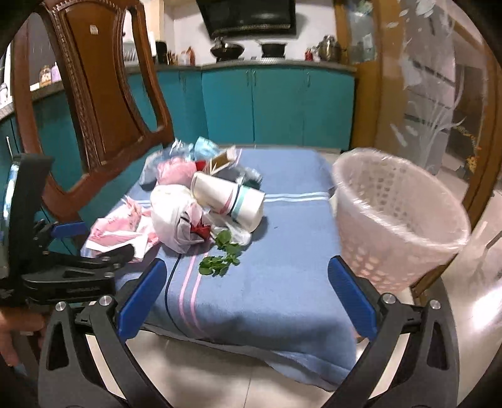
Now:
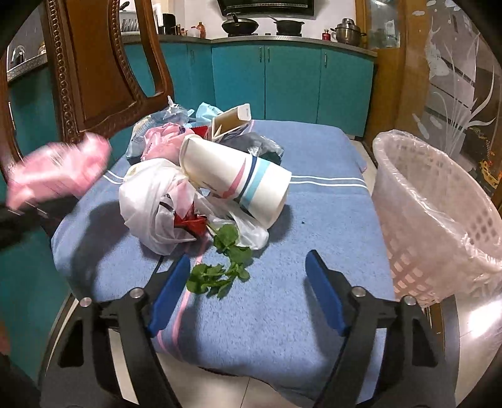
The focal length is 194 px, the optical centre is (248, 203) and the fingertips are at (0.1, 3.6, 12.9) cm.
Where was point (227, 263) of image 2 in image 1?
[225, 255]
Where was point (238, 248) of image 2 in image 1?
[231, 244]
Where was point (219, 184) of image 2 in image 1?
[217, 204]
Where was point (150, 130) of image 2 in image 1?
[160, 163]
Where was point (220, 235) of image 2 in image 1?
[219, 237]
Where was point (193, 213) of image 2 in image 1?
[201, 223]
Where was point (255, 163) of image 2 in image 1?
[239, 190]
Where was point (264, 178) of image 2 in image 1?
[245, 200]
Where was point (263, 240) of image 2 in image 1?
[247, 239]
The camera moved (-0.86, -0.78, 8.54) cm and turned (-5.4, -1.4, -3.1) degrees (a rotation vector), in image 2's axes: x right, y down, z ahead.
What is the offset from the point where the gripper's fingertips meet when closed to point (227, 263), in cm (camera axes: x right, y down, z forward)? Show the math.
Same point in image 1: (225, 255)
Lens distortion: small
Corrected for the turn = (225, 255) rotated by (5.4, 1.4, 3.1) degrees = (228, 235)
Disparity in y = 235 - 263 = -28 px
Pixels from centre = 235 - 203 = 32 px
Depth = (focal length * move down - pixels from centre * move ahead) / disparity = (194 * (-0.78) - 32 * 8.54) / (-28) = (-151.32 - 273.28) / (-28) = -424.6 / (-28) = 15.2 cm
Right of the camera = (x - centre x) * depth / focal length = (227 - 248) * 15.2 / 194 = -1.6 cm
Down from the camera = (y - centre y) * depth / focal length = (263 - 203) * 15.2 / 194 = 4.7 cm
From the fingertips = (right, down, depth) - fingertips = (-1.6, 4.7, 15.2) - (0.1, 3.6, 12.9) = (-1.7, 1.1, 2.3) cm
Between the fingers? no
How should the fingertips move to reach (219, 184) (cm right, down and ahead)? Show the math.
Same point in image 1: (217, 204)
Lens distortion: small
Corrected for the turn = (217, 204) rotated by (5.4, 1.4, 3.1) degrees = (222, 184)
Disparity in x = 222 - 219 = 3 px, too small to triangulate
Depth by eye ≈ 14.4 cm
Right of the camera = (x - centre x) * depth / focal length = (219 - 248) * 14.4 / 194 = -2.2 cm
Down from the camera = (y - centre y) * depth / focal length = (184 - 203) * 14.4 / 194 = -1.4 cm
From the fingertips = (right, down, depth) - fingertips = (-2.2, -1.4, 14.4) - (0.1, 3.6, 12.9) = (-2.3, -5.0, 1.5) cm
Between the fingers? no
